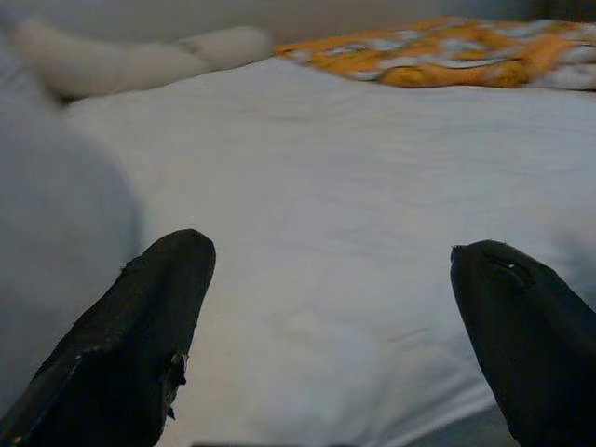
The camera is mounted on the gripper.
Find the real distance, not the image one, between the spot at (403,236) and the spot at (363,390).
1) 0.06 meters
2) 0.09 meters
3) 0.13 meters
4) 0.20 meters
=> 4
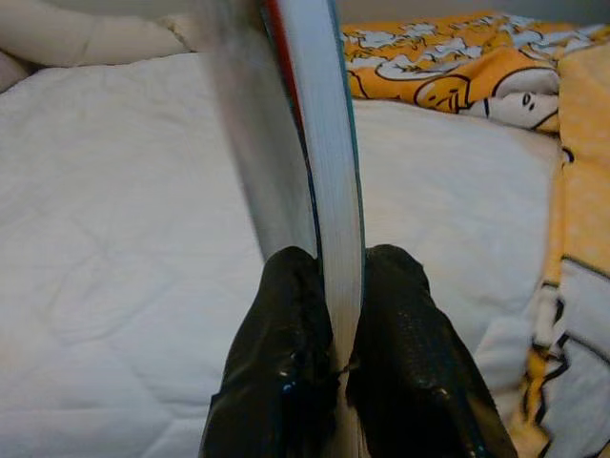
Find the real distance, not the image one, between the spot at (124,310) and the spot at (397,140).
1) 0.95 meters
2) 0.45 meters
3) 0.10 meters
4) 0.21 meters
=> 2
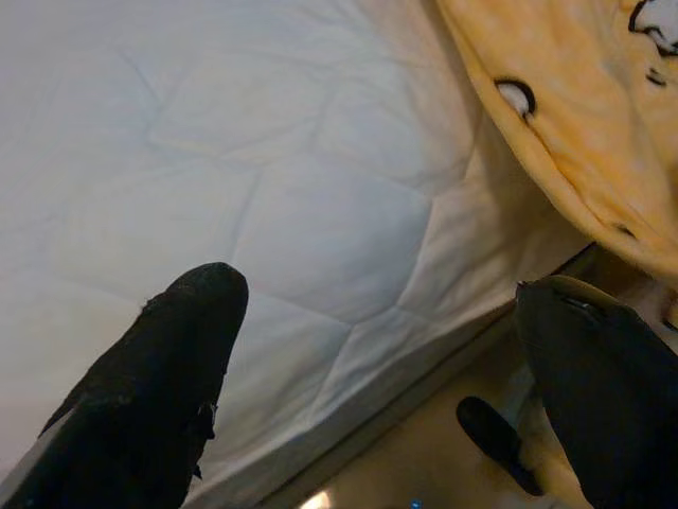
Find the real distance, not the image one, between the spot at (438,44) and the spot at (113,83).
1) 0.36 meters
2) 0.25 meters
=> 2
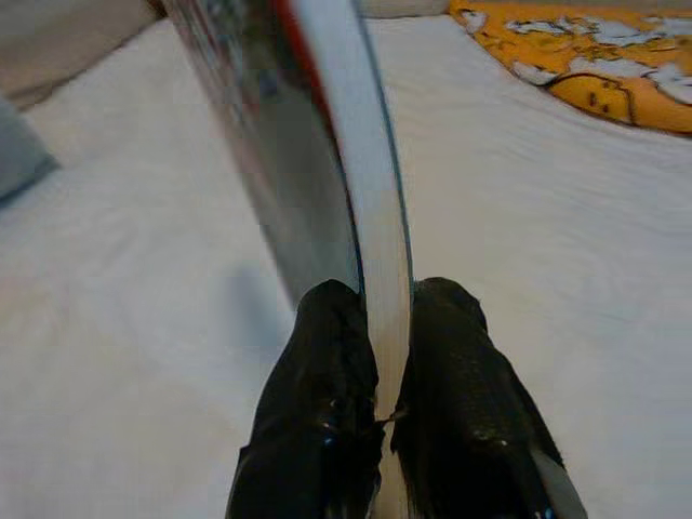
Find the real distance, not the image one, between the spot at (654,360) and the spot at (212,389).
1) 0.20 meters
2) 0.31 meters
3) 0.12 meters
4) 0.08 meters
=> 2
